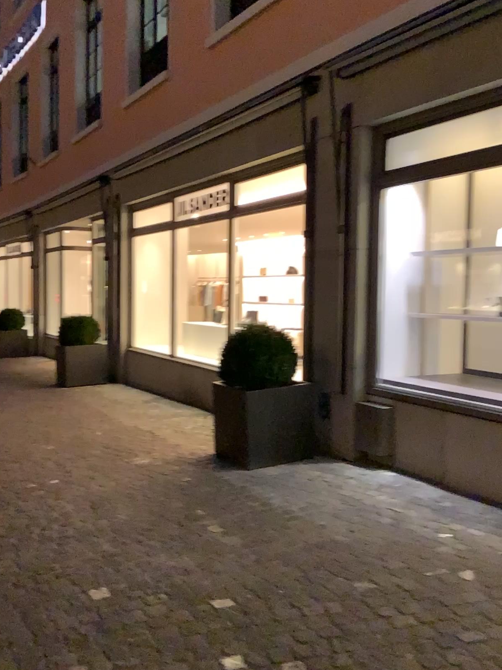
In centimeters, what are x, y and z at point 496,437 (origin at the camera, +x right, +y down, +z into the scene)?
(150, 63, 407)

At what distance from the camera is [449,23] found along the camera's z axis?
3.98 metres

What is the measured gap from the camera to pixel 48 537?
3.68 m

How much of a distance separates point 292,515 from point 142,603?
1.30 m

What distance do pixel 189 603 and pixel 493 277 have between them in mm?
3067

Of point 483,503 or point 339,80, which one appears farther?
point 339,80

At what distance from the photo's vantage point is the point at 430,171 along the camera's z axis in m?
4.40

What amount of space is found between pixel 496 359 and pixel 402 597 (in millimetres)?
2240

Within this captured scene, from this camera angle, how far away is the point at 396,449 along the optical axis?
4.77m

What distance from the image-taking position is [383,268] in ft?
16.0

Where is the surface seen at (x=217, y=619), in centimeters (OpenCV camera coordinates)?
(-13, 114, 270)

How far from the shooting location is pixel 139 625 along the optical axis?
268 cm

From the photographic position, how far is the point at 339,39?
475cm

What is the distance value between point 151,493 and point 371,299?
2.10 meters

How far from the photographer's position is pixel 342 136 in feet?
16.1

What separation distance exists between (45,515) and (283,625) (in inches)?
77.4

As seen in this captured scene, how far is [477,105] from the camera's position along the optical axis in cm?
405

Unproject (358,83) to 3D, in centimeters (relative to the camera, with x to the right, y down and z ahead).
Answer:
(79, -185, 484)

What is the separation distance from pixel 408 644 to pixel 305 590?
0.58 m
